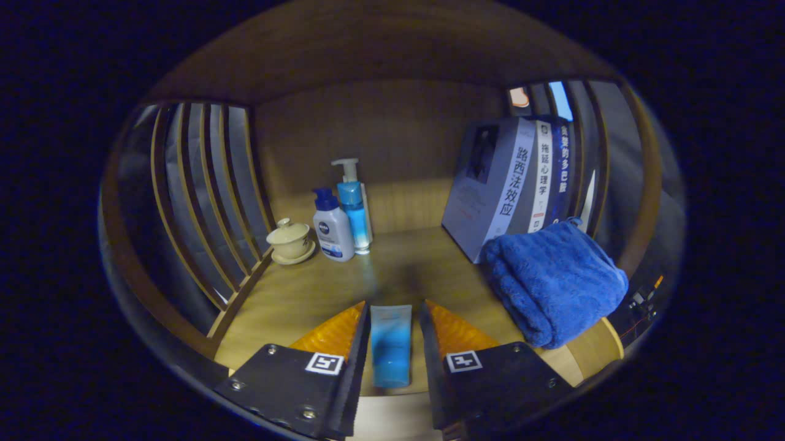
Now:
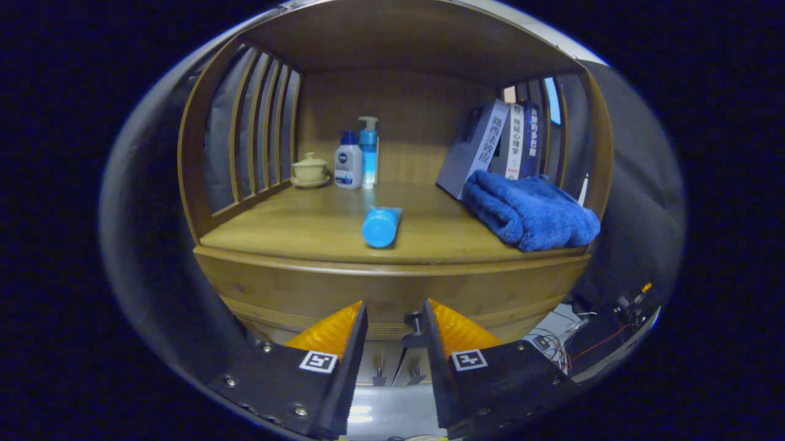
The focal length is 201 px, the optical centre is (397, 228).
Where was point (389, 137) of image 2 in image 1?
[376, 178]
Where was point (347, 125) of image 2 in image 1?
[319, 173]
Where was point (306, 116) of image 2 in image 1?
[268, 163]
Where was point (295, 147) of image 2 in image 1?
[266, 206]
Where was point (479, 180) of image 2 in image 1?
[504, 255]
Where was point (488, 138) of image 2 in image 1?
[512, 181]
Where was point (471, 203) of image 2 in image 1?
[494, 283]
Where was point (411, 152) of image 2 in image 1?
[408, 192]
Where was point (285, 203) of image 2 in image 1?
[276, 300]
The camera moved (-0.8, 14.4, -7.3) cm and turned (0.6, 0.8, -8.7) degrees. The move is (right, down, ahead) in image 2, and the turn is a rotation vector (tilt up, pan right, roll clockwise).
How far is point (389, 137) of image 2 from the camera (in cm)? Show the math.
Same point in image 1: (376, 178)
Lens distortion: too large to triangulate
Depth ≈ 44.7 cm
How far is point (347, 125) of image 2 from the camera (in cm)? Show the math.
Same point in image 1: (319, 173)
Lens distortion: too large to triangulate
Depth ≈ 42.3 cm
